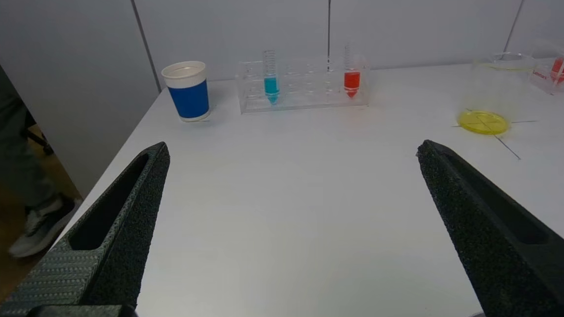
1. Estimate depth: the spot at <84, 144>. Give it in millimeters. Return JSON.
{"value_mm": 969}
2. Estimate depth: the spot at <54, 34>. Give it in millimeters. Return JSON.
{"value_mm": 726}
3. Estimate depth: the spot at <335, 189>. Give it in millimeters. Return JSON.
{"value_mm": 415}
